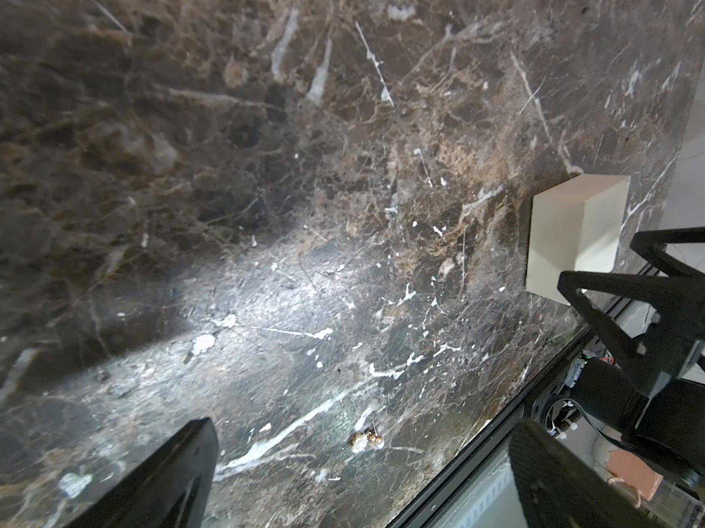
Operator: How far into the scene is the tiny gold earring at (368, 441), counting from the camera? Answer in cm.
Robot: 20.0 cm
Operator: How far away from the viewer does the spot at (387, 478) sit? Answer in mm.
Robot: 228 mm
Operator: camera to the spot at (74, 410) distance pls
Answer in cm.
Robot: 10.9 cm
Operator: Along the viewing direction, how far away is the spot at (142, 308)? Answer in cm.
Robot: 11.2 cm
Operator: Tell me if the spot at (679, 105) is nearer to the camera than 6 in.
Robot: nope
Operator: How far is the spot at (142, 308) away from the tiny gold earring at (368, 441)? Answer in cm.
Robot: 15.6 cm
